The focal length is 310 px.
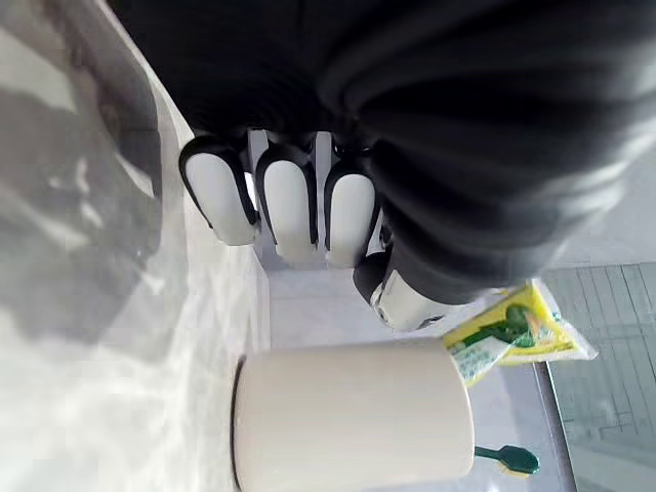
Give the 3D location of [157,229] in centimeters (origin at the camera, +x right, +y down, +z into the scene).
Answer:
(-5.2, -0.9, 8.8)

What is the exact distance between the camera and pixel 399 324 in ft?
0.340

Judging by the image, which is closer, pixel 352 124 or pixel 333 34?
pixel 333 34

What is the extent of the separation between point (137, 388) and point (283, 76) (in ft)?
0.256

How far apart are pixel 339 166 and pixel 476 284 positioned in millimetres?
45

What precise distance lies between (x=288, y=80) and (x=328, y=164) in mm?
24

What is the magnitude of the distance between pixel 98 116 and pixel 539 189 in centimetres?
8.8

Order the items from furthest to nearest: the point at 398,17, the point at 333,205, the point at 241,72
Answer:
1. the point at 333,205
2. the point at 241,72
3. the point at 398,17

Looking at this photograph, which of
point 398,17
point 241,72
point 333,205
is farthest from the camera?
point 333,205

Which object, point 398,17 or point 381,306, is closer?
point 398,17

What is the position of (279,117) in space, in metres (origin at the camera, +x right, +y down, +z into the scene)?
(-0.015, -0.035, 0.076)

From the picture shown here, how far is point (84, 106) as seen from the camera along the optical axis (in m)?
0.061

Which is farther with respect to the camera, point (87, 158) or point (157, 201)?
point (157, 201)

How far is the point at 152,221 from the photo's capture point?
0.085 m

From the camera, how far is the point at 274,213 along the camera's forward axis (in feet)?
0.312

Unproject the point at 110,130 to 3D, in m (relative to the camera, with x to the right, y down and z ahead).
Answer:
(-0.052, -0.029, 0.069)

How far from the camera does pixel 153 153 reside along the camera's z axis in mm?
89

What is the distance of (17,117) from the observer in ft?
0.149

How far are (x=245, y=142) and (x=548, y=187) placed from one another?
0.075 m

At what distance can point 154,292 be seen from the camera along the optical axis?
8.3 centimetres

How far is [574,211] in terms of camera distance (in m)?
0.054

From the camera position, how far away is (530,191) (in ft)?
0.160

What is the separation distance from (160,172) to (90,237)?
1.54 inches
